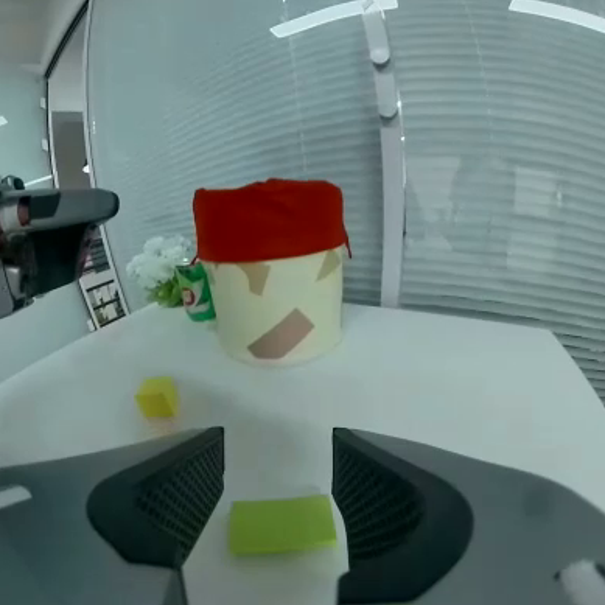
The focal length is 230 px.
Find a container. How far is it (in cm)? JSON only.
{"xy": [271, 288], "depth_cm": 23.0}
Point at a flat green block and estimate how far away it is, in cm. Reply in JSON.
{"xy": [282, 526], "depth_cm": 10.5}
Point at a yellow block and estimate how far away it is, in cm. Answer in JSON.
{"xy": [156, 400], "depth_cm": 20.1}
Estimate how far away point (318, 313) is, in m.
0.26
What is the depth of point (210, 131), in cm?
45.3
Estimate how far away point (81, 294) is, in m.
1.47
